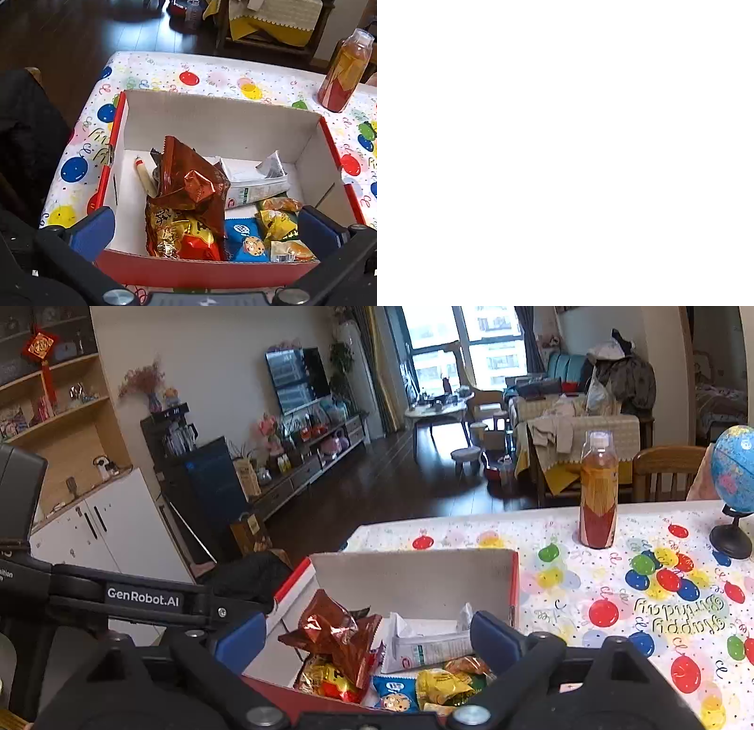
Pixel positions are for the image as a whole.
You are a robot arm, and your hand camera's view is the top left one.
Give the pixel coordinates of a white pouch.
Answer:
(254, 180)

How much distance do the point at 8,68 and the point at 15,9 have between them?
3.694 feet

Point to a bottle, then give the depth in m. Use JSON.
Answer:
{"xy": [346, 72], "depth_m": 0.521}

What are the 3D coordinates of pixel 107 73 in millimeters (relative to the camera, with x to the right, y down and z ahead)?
(-160, -154, 555)

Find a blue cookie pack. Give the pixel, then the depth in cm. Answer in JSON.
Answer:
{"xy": [246, 241], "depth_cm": 31.9}

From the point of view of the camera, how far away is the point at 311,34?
77.28 inches

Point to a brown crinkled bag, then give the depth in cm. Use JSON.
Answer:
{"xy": [190, 183], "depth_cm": 27.2}

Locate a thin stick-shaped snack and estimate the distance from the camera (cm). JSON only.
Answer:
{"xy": [144, 175], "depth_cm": 40.2}

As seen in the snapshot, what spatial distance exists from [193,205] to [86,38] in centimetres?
214.8

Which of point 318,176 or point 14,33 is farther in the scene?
point 14,33

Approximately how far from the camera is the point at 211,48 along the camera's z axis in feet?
7.145

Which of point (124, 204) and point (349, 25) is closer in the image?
point (124, 204)

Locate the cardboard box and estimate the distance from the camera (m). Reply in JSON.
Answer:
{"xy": [222, 116], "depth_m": 0.395}

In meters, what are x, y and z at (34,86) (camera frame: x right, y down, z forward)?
(-0.308, -0.128, 0.529)

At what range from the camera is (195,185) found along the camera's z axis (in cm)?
27.2

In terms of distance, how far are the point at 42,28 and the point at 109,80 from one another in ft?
6.854

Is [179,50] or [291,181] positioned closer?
[291,181]

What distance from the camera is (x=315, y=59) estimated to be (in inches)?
86.33

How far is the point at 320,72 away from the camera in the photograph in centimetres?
212.2

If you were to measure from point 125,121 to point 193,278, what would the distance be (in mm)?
200

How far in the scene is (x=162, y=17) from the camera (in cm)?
246.3

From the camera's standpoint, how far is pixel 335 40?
82.06 inches

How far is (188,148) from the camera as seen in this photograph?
0.977ft
